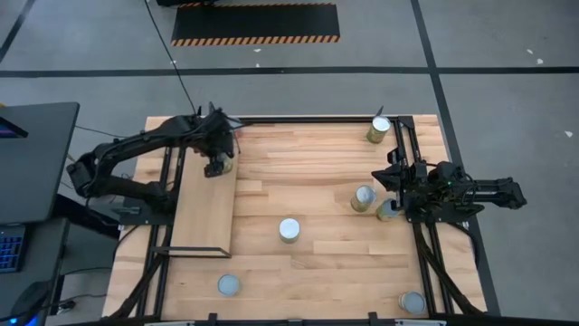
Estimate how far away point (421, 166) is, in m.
0.77
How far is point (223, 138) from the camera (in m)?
0.89
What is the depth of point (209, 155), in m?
0.90
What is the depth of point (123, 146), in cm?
67.9
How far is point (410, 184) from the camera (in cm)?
80.2
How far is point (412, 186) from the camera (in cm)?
80.4
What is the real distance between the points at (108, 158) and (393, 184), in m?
0.73
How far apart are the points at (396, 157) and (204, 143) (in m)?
0.57
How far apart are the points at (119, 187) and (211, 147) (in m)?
0.26
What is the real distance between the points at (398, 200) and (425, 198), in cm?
16.7
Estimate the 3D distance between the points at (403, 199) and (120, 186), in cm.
75.8
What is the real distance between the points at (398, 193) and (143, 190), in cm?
73.7
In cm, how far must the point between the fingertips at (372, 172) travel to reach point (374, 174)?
0.7
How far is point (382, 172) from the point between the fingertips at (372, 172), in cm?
2.9
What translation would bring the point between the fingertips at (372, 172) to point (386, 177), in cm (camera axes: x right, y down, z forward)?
4.0, 1.3, -0.4
